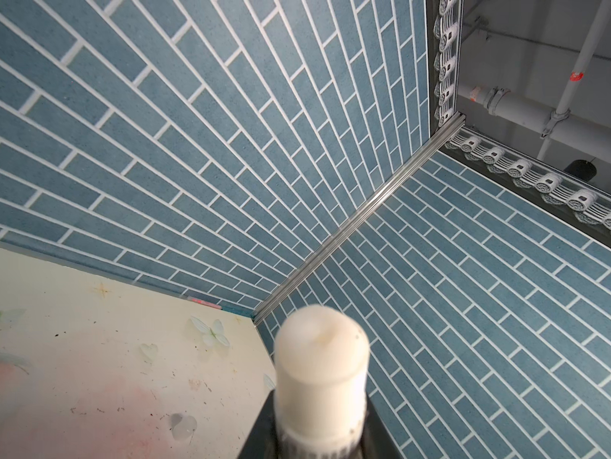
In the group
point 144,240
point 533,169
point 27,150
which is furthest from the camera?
point 533,169

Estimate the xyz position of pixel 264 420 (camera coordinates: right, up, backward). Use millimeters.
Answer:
(-12, -53, -73)

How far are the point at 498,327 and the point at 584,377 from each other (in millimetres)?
167

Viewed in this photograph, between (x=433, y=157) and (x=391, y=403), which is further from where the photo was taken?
(x=433, y=157)

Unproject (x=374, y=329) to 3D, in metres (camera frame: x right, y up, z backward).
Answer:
(0.201, -0.275, -0.723)

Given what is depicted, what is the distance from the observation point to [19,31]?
1.084ft

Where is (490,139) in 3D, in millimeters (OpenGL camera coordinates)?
(578, 257, -801)

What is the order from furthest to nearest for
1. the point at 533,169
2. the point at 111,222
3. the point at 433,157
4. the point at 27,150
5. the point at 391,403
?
the point at 433,157
the point at 533,169
the point at 391,403
the point at 111,222
the point at 27,150

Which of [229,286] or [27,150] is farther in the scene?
[229,286]

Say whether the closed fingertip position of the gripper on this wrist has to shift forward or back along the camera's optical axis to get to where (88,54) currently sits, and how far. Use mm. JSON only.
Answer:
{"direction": "forward", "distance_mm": 278}

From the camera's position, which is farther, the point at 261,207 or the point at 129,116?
the point at 261,207

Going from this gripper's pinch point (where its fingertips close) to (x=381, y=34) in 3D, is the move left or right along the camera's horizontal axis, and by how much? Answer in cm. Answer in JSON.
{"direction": "right", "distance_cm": 15.6}

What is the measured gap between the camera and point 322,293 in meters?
0.84

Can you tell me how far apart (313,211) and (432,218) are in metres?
0.37

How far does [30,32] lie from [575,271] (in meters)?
1.03

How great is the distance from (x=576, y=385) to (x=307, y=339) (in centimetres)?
77.4

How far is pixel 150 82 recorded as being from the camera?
41.4 centimetres

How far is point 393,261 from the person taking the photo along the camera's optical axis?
778mm

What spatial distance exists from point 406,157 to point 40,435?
37.86 inches

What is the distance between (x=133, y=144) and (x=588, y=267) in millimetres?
975

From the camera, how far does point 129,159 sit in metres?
0.45

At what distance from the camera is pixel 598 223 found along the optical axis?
59.4 cm

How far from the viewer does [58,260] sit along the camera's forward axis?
47.3cm

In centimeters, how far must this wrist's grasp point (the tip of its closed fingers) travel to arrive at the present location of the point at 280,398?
3.2

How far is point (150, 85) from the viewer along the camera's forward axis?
1.366 feet

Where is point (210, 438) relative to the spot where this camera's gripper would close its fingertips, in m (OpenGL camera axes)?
(-0.167, -0.280, -0.335)

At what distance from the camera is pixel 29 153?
389 millimetres
